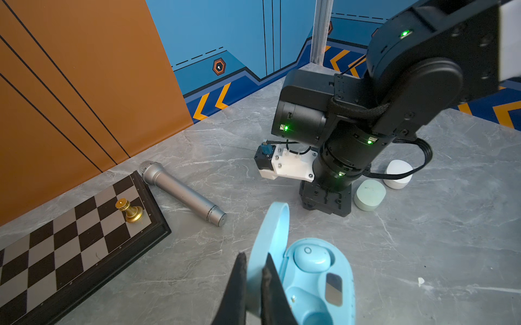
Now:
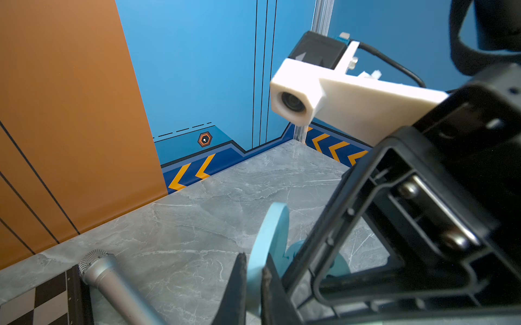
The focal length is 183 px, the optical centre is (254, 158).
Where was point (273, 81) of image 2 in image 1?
moved
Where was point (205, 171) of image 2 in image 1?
[223, 101]
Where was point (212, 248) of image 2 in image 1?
[237, 157]
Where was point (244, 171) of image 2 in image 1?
[260, 97]
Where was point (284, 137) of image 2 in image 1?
[300, 62]
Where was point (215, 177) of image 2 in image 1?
[234, 105]
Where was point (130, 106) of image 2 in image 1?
[145, 33]
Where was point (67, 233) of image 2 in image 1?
[122, 157]
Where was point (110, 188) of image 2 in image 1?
[145, 117]
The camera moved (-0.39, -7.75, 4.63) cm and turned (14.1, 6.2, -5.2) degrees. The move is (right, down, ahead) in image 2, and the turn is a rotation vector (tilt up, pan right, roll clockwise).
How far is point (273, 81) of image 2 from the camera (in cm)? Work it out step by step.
Same point in image 1: it moved, so can't triangulate
Depth ≈ 12.0 cm
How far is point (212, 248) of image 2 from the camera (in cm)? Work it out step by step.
Same point in image 1: (237, 157)
Lens distortion: small, but non-square pixels can throw off triangulation
Depth ≈ 39.0 cm
